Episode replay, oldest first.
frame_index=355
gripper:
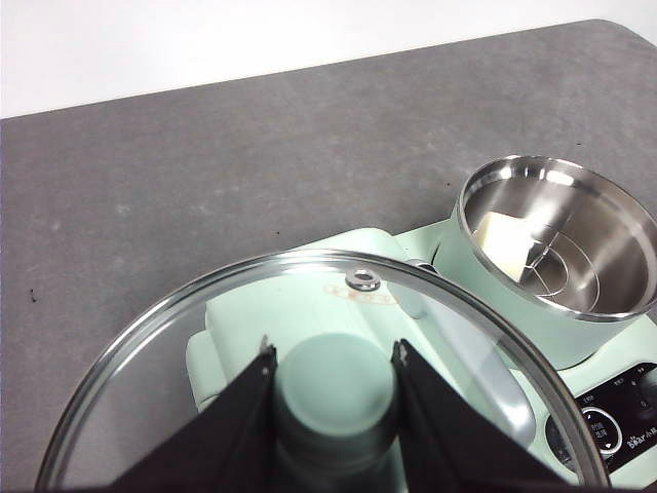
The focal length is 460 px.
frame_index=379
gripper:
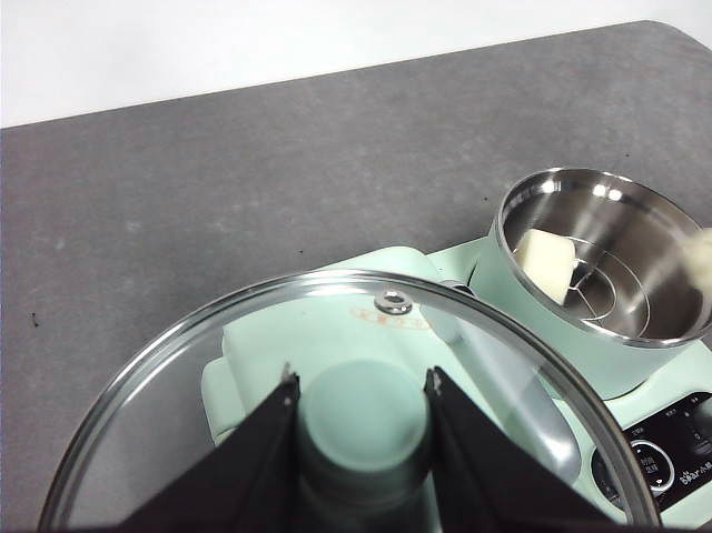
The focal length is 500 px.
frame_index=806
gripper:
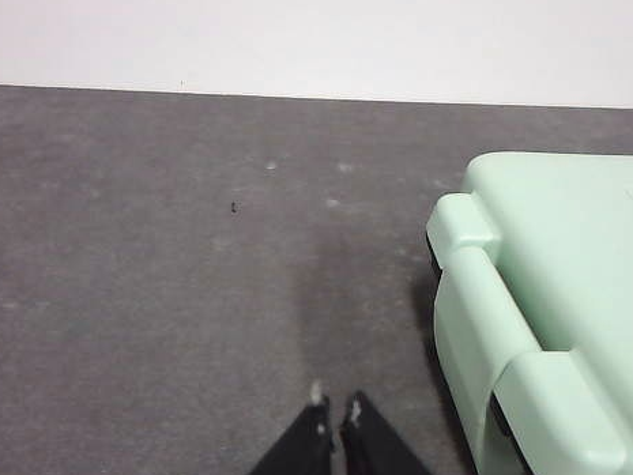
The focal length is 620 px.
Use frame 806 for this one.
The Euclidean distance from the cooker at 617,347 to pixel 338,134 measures 44cm.
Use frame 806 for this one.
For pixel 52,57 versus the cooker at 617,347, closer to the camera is the cooker at 617,347.
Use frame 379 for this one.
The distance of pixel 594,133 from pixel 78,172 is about 63cm.
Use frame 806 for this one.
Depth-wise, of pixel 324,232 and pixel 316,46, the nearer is pixel 324,232.
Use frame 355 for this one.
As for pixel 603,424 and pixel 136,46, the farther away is pixel 136,46.
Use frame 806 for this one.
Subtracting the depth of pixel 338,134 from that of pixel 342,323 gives -26cm.
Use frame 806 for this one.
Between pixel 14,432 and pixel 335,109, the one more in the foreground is pixel 14,432.
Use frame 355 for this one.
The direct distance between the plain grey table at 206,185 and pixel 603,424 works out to 44cm.
